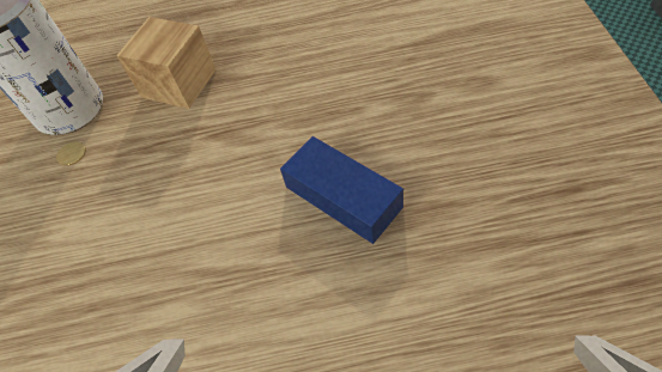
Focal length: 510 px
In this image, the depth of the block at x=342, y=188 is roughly 36.8 cm.
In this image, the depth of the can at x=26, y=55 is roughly 39.5 cm.
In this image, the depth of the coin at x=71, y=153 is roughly 45.1 cm.
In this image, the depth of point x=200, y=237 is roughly 39.1 cm.
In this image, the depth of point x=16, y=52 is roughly 38.8 cm.
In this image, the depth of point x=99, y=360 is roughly 34.6 cm.
